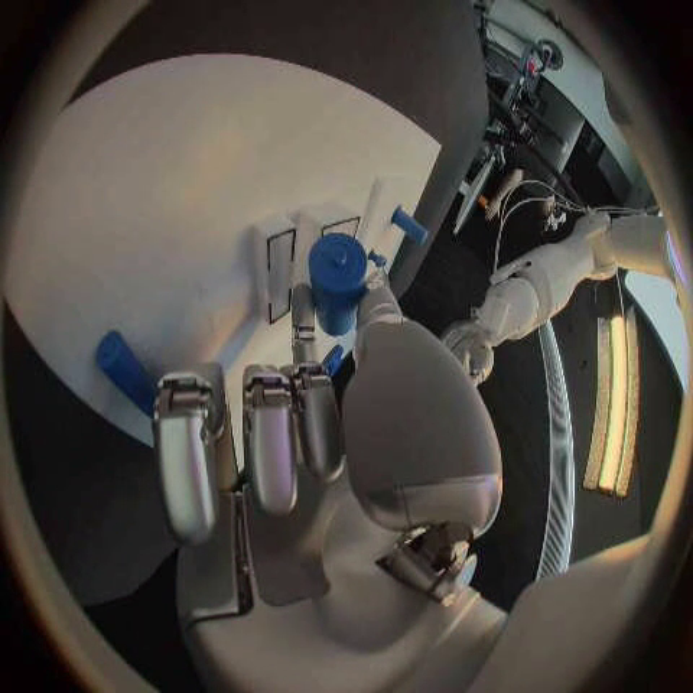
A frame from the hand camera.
> Need the closer of the surface at (428, 309) and the surface at (390, 182) to the camera. Use a full sentence.
The nearer to the camera, of the surface at (428, 309) and the surface at (390, 182), is the surface at (390, 182).
> Need the closer of the surface at (227, 202) and the surface at (316, 240) to the camera. Use a full sentence.
The nearer to the camera, of the surface at (227, 202) and the surface at (316, 240), is the surface at (227, 202).
> Need the closer of the surface at (393, 130) and the surface at (446, 273) to the camera. Use a full sentence.
The nearer to the camera, of the surface at (393, 130) and the surface at (446, 273), is the surface at (393, 130).
> If I'm looking through this camera, how far away is the surface at (299, 217)? (Unit: centimeters) Use a full sentence.
The surface at (299, 217) appears at a camera distance of 10.5 cm.
> If you measured straight from the surface at (299, 217) to the surface at (227, 202) with a ruler, what would you get? (Unit: centimeters) Use a full sentence.
Measured in 3D, the distance from the surface at (299, 217) to the surface at (227, 202) is 4.5 cm.
> I want to know how far the surface at (428, 309) is from the surface at (446, 273). (Unit: centimeters) Use a full sentence.
The surface at (428, 309) and the surface at (446, 273) sit about 44.1 cm from each other.
